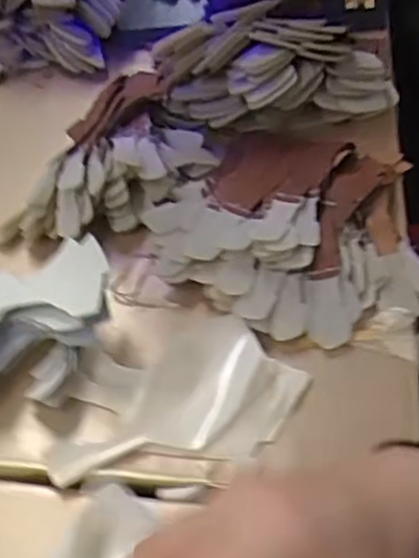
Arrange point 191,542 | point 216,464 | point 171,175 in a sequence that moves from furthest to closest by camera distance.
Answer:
point 171,175 → point 216,464 → point 191,542

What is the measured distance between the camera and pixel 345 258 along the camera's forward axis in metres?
0.57

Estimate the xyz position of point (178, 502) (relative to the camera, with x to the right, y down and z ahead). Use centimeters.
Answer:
(-2.1, 15.5, 47.3)

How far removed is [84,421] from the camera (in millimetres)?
510

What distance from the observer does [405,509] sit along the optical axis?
0.28 meters

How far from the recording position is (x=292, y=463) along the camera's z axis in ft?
1.58

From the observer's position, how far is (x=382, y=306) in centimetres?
55.8

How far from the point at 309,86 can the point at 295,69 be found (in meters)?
0.02

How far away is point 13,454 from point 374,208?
0.35 meters

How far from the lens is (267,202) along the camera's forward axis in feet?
1.94

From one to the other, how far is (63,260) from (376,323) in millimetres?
249

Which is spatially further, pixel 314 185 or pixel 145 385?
pixel 314 185

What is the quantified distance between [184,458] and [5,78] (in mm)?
564

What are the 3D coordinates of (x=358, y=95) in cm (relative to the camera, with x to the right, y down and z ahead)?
(13.5, -16.6, 70.3)

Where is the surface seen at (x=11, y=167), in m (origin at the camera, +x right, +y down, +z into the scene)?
(-0.205, -0.114, 0.729)

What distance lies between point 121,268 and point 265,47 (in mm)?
241

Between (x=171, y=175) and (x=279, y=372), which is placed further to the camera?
(x=171, y=175)

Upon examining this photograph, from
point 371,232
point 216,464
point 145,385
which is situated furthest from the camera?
point 371,232

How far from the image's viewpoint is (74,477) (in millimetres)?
478

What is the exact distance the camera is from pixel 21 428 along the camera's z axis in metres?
0.51

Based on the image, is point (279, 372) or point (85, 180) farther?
point (85, 180)

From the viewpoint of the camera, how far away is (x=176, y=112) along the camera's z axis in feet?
2.37

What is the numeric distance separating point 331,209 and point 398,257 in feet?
0.21
